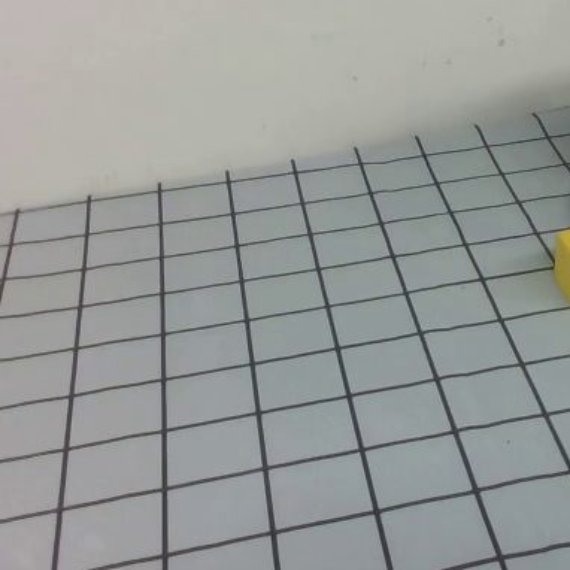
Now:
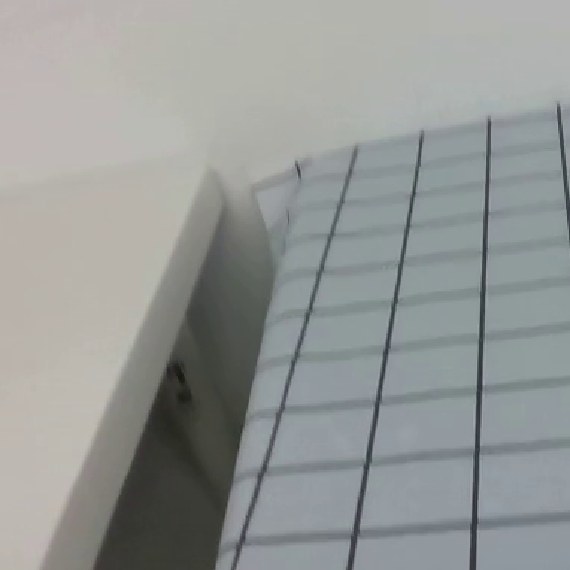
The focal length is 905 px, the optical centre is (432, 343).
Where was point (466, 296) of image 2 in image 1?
[146, 385]
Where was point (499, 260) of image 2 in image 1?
[177, 344]
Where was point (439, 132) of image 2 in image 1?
[107, 197]
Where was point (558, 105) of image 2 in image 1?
[227, 171]
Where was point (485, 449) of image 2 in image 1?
[173, 552]
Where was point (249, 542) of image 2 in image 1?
out of view
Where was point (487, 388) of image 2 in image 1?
[172, 487]
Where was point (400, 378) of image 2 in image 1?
[82, 481]
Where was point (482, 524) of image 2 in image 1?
out of view
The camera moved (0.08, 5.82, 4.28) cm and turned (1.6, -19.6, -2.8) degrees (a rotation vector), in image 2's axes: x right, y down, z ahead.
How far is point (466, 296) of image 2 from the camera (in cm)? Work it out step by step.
Match in image 1: (146, 385)
Lens distortion: small
With the camera's turn undone = (146, 385) rotated by (-1.6, 19.6, 2.8) degrees = (462, 402)
Shift in y = 402 − 296 = 106 px
Pixels from centre = 402 − 343 = 59 px
Depth = (focal length × move down − pixels from centre × move ahead) ÷ shift = (905 × 5.82 − 59 × 4.28) ÷ 106 = (5267.1 − 252.52) ÷ 106 = 5014.58 ÷ 106 = 47.3 cm
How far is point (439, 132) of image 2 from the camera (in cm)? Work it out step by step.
Match in image 1: (107, 197)
Lens distortion: small
With the camera's turn undone = (107, 197) rotated by (-1.6, 19.6, 2.8) degrees = (436, 223)
Shift in y = 223 − 132 = 91 px
Pixels from centre = 223 − 343 = -120 px
Depth = (focal length × move down − pixels from centre × move ahead) ÷ shift = (905 × 5.82 − (-120) × 4.28) ÷ 91 = (5267.1 − (-513.6)) ÷ 91 = 5780.7 ÷ 91 = 63.5 cm
